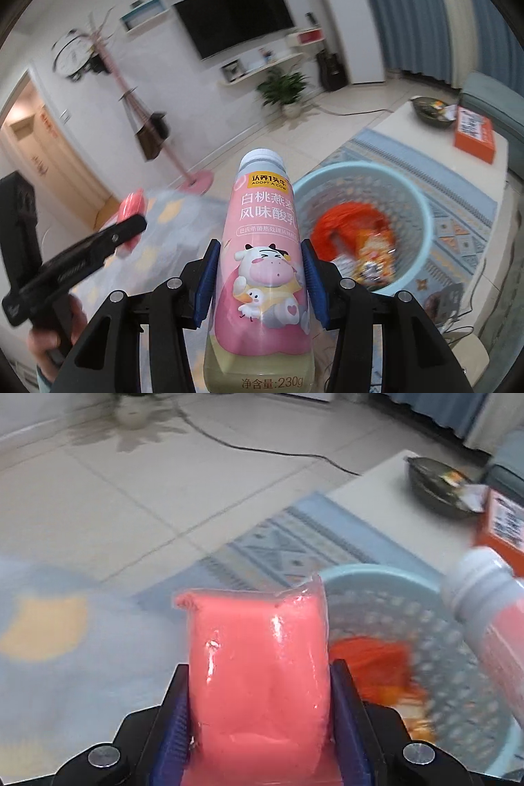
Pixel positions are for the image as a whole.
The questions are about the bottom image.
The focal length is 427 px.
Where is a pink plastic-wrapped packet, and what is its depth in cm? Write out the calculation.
Pixel: (257, 671)
Opposite edges: (190, 690), (329, 680)
Span in pixels = √((329 - 190)² + (690 - 680)²) = 139 px
Physical span ≈ 3.5 cm
Depth = focal length × physical span / span in pixels = 427 × 3.5 / 139 = 10.8 cm
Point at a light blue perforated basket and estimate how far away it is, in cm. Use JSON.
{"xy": [443, 664], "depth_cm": 47.2}
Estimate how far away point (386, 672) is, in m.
0.452
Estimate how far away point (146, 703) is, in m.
0.207
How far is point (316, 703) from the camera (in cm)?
10.0
